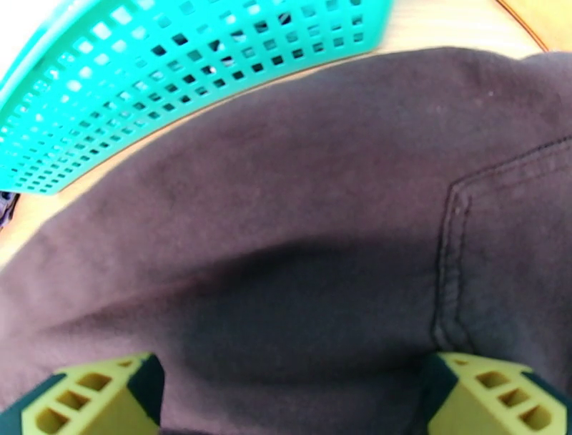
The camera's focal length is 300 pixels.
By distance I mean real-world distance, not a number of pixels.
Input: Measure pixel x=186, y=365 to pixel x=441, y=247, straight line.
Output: 11.2 centimetres.
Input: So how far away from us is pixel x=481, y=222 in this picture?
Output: 9.9 centimetres.
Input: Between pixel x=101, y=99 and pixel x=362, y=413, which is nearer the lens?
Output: Pixel x=362, y=413.
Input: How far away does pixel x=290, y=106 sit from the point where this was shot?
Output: 12.1 centimetres.
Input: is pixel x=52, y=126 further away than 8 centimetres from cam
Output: Yes.
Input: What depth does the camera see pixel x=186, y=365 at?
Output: 11.1 centimetres.
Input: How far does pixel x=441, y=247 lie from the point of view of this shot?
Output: 10.1 centimetres.
